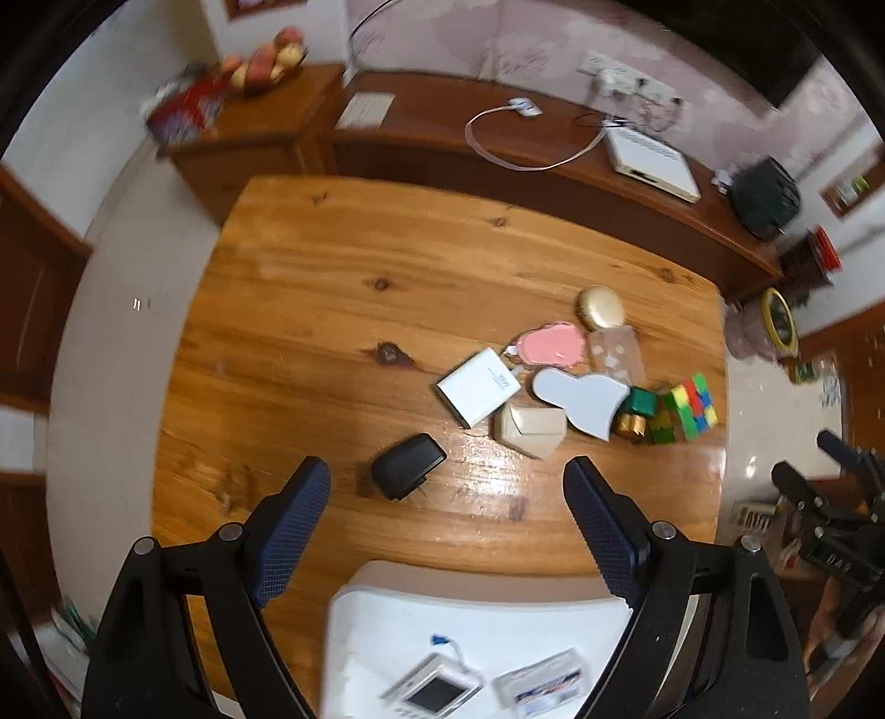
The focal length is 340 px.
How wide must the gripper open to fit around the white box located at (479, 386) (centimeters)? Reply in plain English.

A gripper closing on the white box located at (479, 386) needs an opening of about 5.7 centimeters.

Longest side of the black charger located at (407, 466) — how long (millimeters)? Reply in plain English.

The object referred to as the black charger located at (407, 466) is roughly 58 millimeters long.

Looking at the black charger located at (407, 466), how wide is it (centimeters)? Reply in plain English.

In reality, the black charger located at (407, 466) is 3.7 centimeters wide.

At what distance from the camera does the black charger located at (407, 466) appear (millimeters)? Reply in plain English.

The black charger located at (407, 466) has a depth from the camera of 248 millimeters.

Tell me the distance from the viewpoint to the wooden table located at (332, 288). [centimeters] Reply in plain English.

From where the picture was taken, the wooden table located at (332, 288) is about 29.6 centimeters away.

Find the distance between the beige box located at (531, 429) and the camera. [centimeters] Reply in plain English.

The camera is separated from the beige box located at (531, 429) by 26.2 centimeters.

